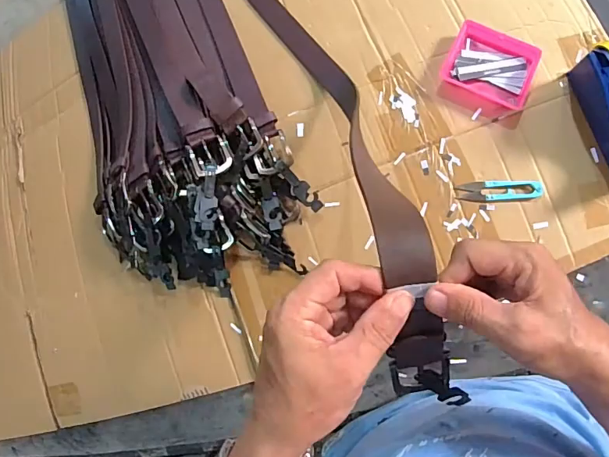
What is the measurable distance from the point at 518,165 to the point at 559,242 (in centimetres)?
10.2

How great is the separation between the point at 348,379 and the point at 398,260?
0.08 metres

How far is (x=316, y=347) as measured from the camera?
0.26m

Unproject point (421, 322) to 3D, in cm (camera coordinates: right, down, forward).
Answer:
(7.2, 5.8, 28.6)

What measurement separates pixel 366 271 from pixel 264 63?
0.43 meters

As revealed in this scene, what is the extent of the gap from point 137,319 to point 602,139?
658mm

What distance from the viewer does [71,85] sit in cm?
73.6

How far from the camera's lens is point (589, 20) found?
50.6 cm

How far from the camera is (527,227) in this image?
0.51 meters

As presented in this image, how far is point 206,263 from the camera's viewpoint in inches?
24.02

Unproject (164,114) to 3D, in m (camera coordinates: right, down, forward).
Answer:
(-0.188, -0.152, 0.616)

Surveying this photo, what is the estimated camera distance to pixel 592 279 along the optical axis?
0.49 metres

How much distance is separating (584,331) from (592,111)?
36.7 centimetres

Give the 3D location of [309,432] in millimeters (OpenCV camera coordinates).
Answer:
(2, 117, 259)

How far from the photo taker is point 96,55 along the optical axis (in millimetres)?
703

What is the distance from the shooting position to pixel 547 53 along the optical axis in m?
0.52

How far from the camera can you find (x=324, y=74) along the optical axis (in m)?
0.60
